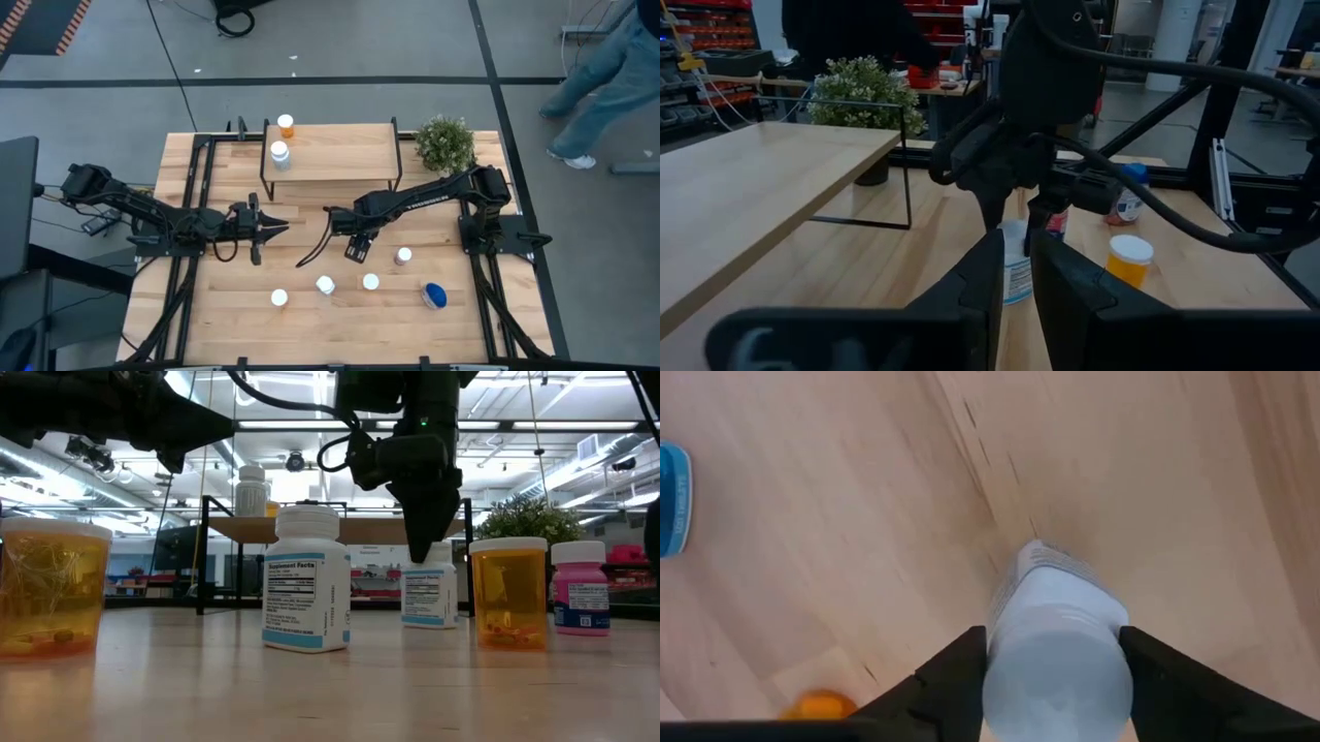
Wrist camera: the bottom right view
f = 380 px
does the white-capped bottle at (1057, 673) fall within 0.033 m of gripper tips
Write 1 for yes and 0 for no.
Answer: 1
